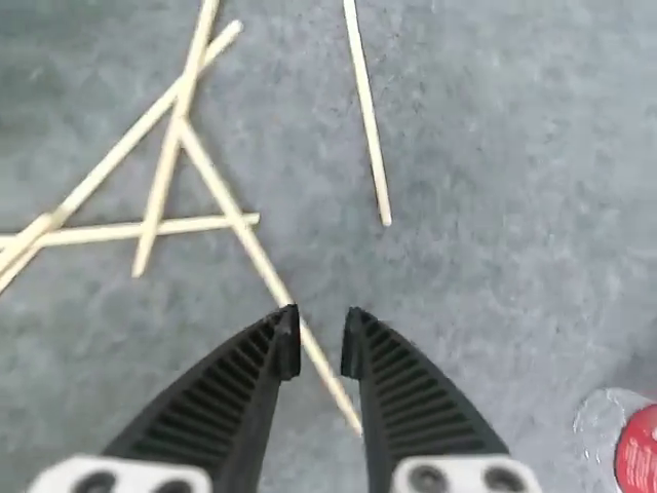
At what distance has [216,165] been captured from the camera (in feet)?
0.77

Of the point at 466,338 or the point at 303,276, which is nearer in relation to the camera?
the point at 303,276

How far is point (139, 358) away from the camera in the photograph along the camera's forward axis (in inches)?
8.89

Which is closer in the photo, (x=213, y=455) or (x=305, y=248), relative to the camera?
(x=213, y=455)

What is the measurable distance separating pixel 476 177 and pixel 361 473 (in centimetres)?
19.0

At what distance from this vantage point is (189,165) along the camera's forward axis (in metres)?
0.23

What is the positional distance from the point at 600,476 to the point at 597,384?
59mm

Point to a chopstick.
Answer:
(238,221)

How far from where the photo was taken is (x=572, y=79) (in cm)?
30.8

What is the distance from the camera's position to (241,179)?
0.783 feet

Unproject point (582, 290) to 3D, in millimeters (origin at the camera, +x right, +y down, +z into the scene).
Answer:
(166, 30, 318)

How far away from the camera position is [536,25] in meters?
0.30

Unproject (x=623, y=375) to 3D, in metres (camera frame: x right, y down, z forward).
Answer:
(0.204, 0.092, 0.334)

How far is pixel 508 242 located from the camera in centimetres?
29.6

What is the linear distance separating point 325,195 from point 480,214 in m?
0.10

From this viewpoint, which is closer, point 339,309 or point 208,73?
point 208,73

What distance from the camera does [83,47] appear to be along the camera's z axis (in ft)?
0.70

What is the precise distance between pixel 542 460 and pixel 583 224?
16.2 cm
